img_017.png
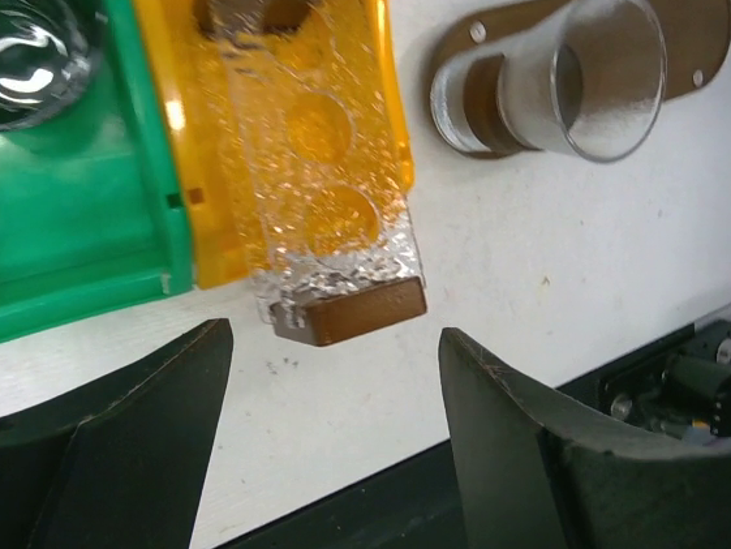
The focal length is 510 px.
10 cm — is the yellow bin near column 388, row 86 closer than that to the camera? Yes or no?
No
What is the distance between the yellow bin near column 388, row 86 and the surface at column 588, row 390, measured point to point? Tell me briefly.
Roughly 37.6 cm.
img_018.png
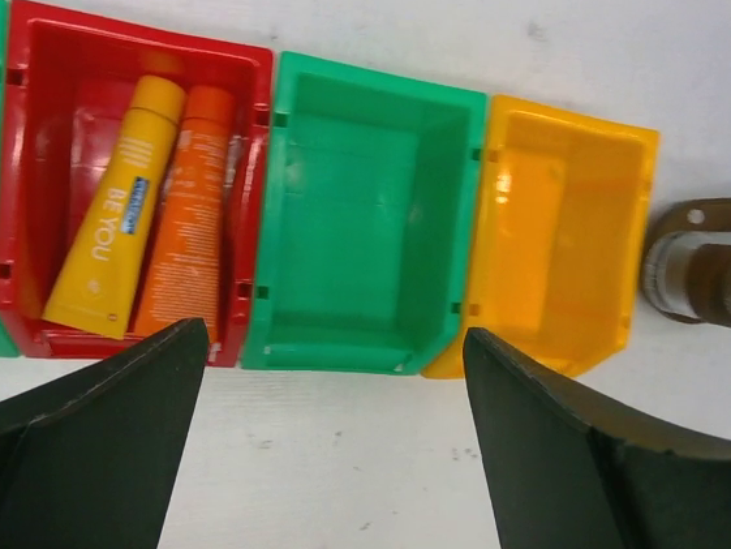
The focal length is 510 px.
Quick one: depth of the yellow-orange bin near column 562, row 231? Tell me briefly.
Roughly 39.0 cm.
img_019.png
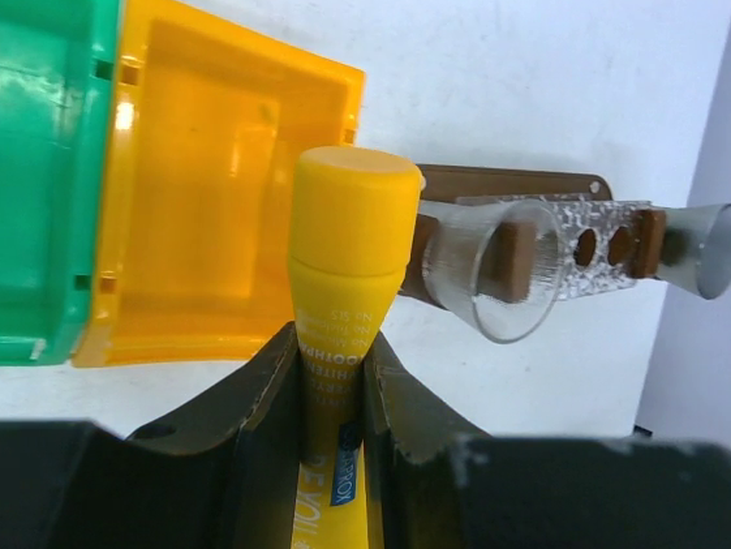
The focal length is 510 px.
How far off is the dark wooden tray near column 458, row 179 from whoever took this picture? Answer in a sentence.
The dark wooden tray near column 458, row 179 sits about 39.4 cm away.
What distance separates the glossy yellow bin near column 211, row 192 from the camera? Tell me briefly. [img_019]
Approximately 31.1 cm.
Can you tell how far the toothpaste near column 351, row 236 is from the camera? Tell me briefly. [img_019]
Estimated at 10.6 cm.
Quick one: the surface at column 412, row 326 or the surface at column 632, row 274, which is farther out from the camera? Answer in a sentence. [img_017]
It would be the surface at column 632, row 274.
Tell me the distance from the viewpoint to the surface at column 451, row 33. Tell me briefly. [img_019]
Approximately 39.5 cm.
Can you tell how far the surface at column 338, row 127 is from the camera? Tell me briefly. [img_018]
34.3 cm.
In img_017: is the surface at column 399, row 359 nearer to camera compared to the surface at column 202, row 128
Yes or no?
No
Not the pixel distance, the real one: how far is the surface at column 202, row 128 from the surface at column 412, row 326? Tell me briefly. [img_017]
Roughly 22.6 cm in a straight line.
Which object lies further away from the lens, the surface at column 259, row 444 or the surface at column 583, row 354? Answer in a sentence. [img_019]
The surface at column 583, row 354 is further.
